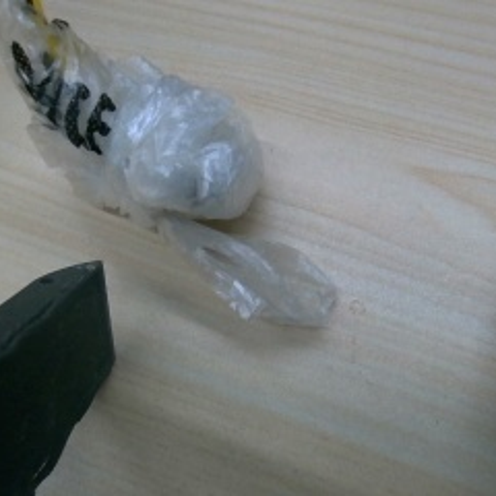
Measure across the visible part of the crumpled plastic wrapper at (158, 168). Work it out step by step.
Actual size ~ 3.3 cm
Endpoints: (124, 215), (215, 93)
Size in pixels = sqrt((215 - 124)**2 + (215 - 93)**2) = 152 px
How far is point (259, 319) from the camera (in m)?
0.101
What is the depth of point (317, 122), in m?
0.127
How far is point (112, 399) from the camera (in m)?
0.092
